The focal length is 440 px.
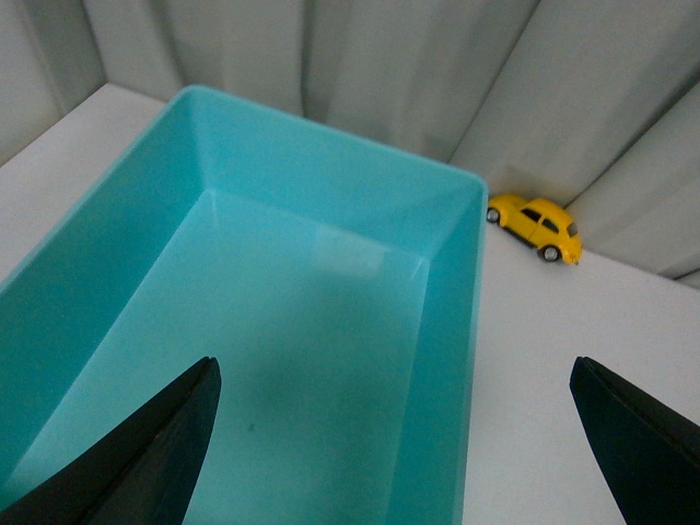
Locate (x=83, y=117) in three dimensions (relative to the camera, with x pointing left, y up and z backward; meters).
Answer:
(0.267, 0.152, -0.433)

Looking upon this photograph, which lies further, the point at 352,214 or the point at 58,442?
the point at 352,214

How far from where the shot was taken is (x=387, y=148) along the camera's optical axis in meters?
0.327

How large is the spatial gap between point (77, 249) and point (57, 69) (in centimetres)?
25.6

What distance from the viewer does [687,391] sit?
1.241 ft

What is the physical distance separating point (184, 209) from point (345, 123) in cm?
16.5

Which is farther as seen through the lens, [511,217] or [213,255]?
[511,217]

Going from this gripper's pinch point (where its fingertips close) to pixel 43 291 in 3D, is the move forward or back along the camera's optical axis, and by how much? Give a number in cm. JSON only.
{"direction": "forward", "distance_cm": 13.2}

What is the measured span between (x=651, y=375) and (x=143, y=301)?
16.89 inches

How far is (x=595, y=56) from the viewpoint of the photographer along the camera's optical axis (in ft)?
0.999

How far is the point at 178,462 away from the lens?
3.17 inches

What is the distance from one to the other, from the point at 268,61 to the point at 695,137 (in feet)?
1.116

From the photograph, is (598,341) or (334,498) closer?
(334,498)

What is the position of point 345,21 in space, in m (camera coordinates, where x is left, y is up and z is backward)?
(0.004, 0.194, -0.340)

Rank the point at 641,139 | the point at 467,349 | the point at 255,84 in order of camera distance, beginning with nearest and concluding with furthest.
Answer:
the point at 467,349 < the point at 641,139 < the point at 255,84

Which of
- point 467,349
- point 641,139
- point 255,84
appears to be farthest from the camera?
point 255,84

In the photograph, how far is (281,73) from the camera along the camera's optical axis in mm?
380

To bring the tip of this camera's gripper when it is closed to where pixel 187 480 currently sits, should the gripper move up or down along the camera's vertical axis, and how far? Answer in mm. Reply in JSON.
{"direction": "down", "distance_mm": 20}

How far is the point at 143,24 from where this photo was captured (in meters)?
0.386

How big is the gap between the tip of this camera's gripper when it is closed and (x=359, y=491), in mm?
214

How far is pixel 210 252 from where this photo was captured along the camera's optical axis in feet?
1.194

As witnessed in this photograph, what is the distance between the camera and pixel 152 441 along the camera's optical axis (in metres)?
0.072

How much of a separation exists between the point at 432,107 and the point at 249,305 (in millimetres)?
230

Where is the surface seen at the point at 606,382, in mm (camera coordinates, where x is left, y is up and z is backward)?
(-53, -23, -89)

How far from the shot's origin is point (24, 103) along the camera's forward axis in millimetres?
384

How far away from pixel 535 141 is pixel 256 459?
1.095ft

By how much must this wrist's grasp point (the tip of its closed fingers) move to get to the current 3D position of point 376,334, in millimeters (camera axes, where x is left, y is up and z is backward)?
(-13, -31, -248)
